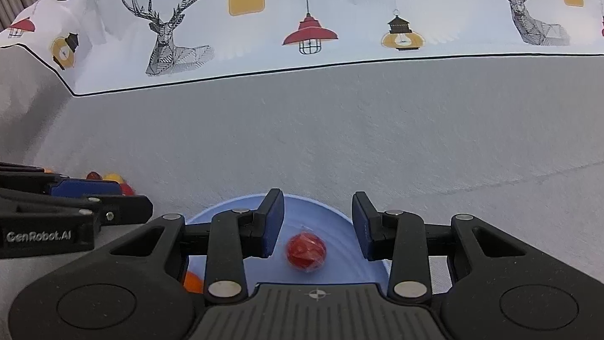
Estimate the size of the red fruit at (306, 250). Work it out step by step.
True size ≈ 3.1 cm
Endpoints: (287, 260), (324, 242)
Size in the image = √((324 - 287)² + (260 - 242)²) = 41 px
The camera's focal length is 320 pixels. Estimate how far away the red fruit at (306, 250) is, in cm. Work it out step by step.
Distance from the camera = focal length · true size / size in the image = 320 · 3.1 / 41 = 24.2 cm
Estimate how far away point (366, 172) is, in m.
0.30
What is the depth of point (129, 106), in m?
0.41
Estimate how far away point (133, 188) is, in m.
0.31
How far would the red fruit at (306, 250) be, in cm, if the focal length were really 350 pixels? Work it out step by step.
Distance from the camera = focal length · true size / size in the image = 350 · 3.1 / 41 = 26.5 cm
